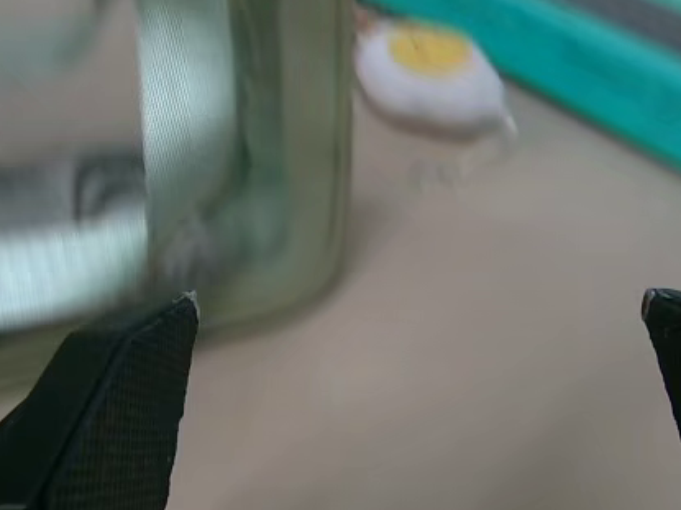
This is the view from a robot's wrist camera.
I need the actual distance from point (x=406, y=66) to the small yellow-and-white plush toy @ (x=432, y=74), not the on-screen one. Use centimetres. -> 1.5 centimetres.
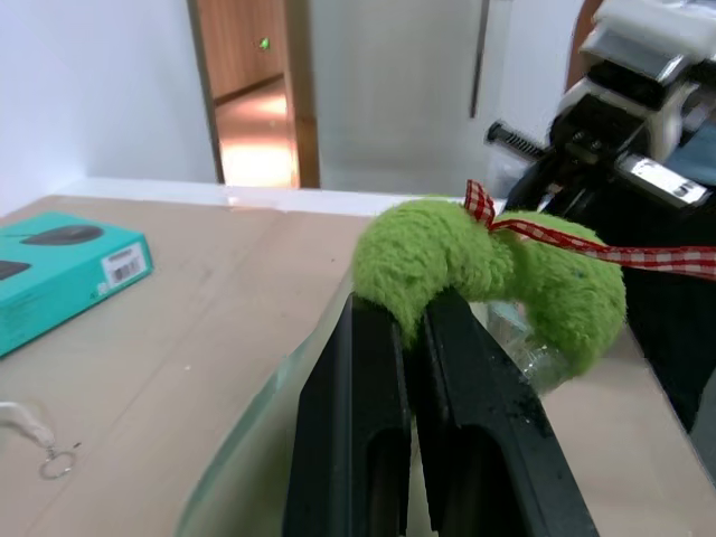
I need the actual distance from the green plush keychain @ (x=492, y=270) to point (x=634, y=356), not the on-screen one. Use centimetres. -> 33.1 centimetres.
